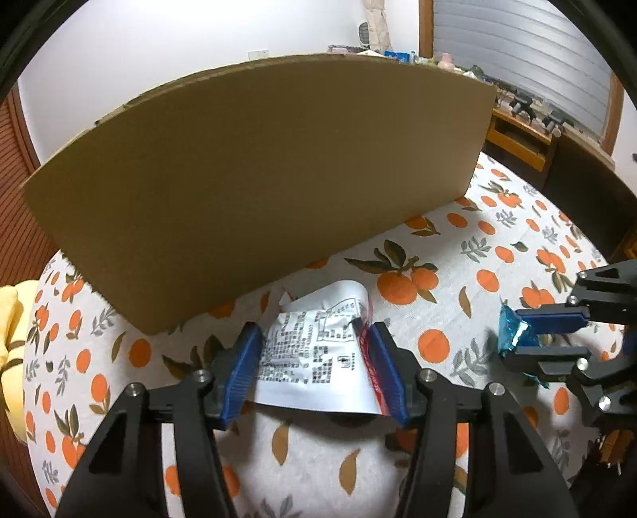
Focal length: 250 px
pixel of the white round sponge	Not in this picture
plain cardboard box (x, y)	(x=259, y=179)
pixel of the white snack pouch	(x=314, y=351)
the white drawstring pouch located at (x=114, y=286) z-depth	White drawstring pouch not found
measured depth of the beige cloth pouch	Not in the image
